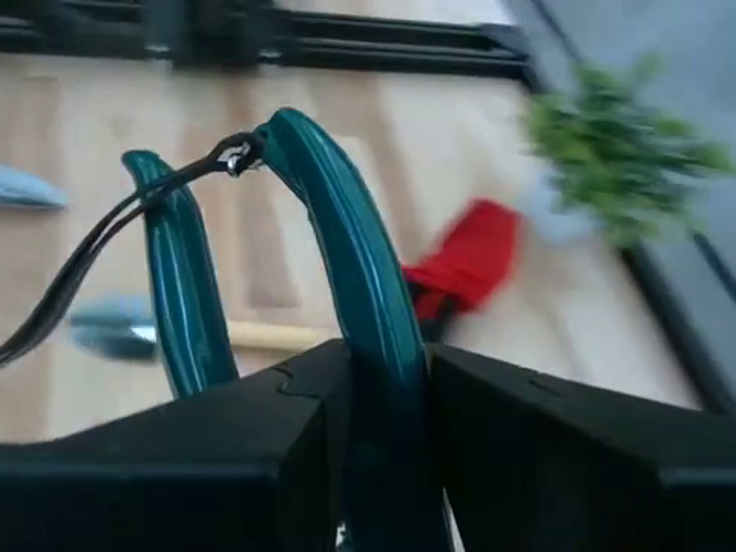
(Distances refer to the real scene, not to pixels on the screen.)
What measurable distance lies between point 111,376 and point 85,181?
0.17 m

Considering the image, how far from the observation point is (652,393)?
1.371 feet

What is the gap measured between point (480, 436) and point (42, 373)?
32.7cm

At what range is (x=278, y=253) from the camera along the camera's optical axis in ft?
1.31

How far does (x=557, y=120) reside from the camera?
40.4cm

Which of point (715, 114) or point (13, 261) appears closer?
point (13, 261)

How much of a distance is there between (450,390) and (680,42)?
3578 millimetres

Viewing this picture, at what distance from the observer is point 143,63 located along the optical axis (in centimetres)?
47.9

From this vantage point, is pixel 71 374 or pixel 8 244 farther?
pixel 8 244

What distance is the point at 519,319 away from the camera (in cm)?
42.5

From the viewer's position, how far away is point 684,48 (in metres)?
2.87

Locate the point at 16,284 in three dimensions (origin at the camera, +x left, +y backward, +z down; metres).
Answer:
(0.244, -0.332, 0.006)

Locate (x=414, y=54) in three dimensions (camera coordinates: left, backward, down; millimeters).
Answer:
(-53, -570, -252)

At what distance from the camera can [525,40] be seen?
0.63 meters

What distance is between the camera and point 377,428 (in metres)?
0.09

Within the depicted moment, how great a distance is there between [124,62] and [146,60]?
2.0cm

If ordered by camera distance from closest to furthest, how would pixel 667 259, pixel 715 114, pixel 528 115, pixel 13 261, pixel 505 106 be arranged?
pixel 13 261 < pixel 528 115 < pixel 667 259 < pixel 505 106 < pixel 715 114
